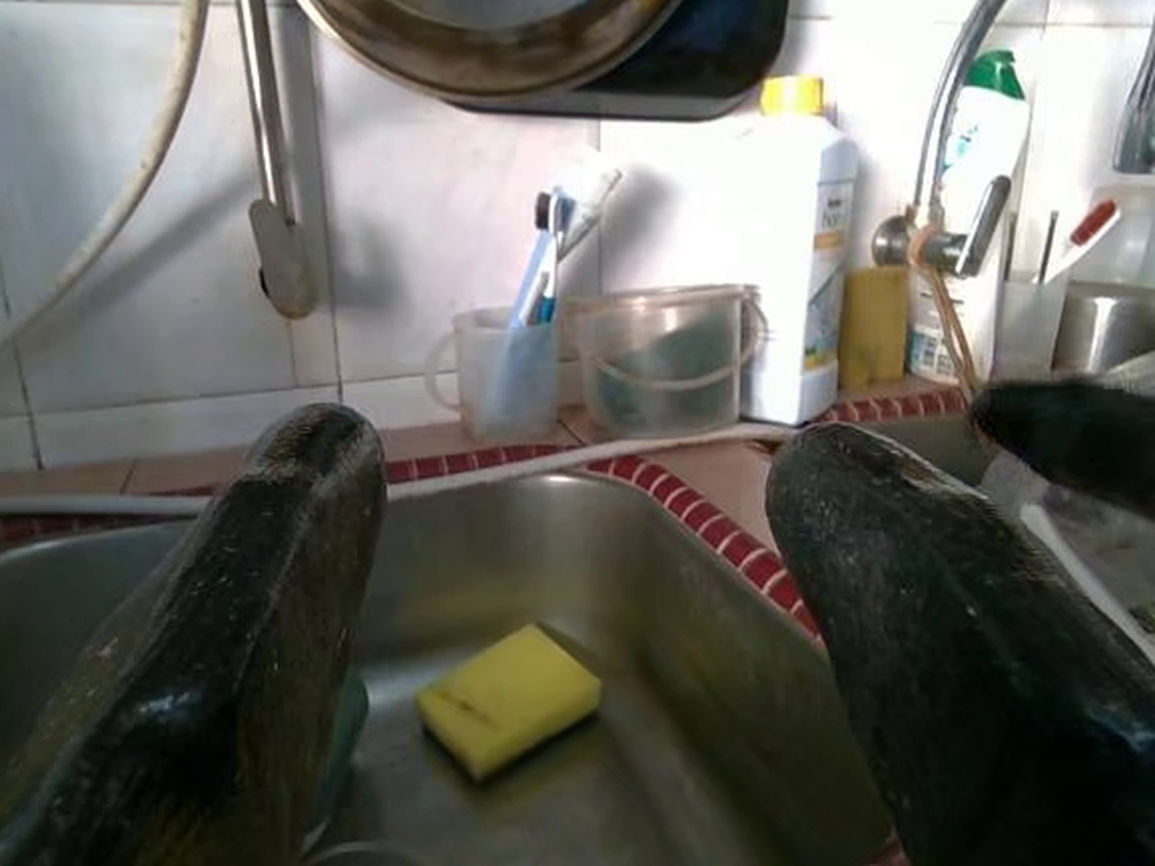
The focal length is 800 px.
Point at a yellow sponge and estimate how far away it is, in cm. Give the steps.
Position in the image: (505, 697)
Endpoints: (441, 743), (577, 657)
Size in pixels = sqrt((577 - 441)^2 + (743 - 657)^2) = 161 px
Physical size ≈ 9.5 cm
Depth = focal length * physical size / size in pixels = 800 * 9.5 / 161 = 47.2 cm
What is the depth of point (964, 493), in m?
0.078
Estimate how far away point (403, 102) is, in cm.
50.3
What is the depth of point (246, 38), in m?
0.441
